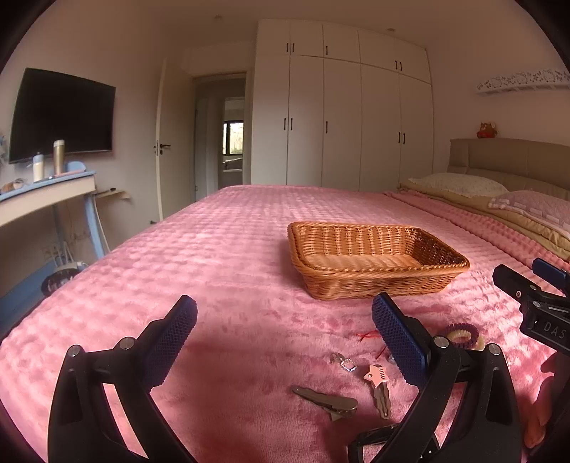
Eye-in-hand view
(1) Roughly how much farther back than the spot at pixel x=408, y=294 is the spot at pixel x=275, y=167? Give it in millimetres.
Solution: About 1829 mm
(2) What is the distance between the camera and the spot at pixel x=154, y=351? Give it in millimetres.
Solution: About 63 mm
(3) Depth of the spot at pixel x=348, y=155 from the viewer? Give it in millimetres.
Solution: About 2077 mm
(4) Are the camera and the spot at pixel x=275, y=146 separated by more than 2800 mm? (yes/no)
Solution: No
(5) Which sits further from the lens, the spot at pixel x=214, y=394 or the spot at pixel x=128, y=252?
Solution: The spot at pixel x=128, y=252
